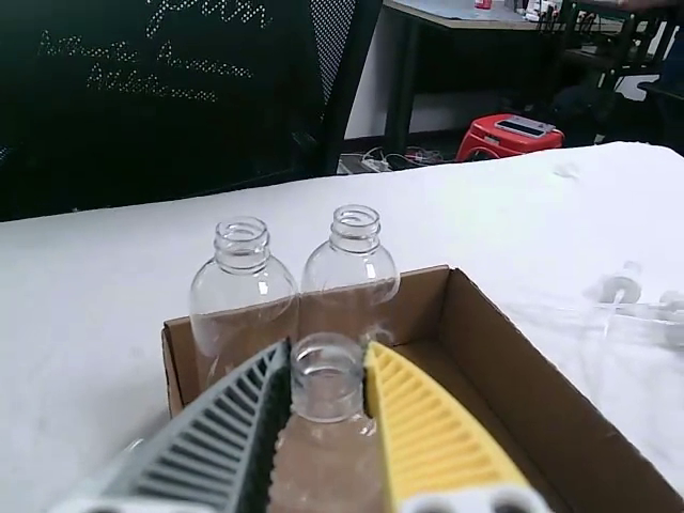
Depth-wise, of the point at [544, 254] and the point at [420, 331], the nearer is the point at [420, 331].
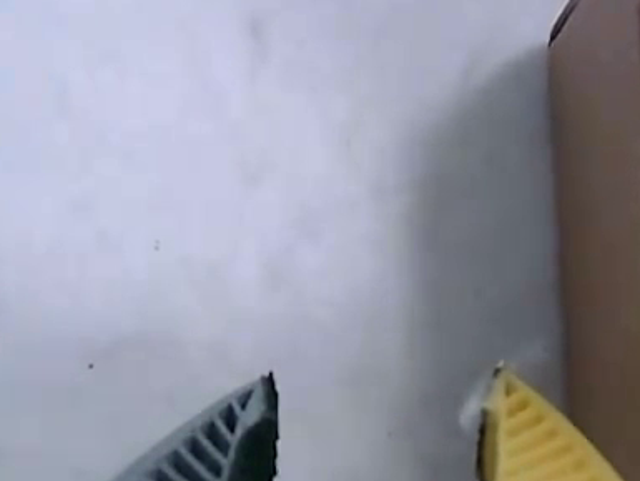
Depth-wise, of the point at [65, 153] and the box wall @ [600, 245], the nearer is the box wall @ [600, 245].
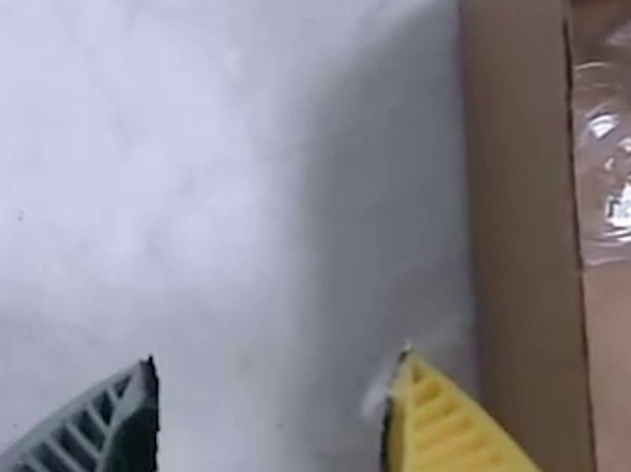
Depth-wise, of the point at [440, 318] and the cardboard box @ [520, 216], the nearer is the cardboard box @ [520, 216].
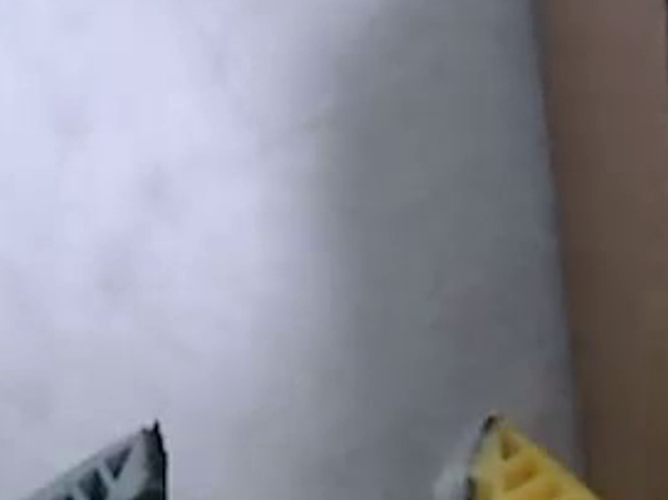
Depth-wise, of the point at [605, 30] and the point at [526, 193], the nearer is the point at [605, 30].
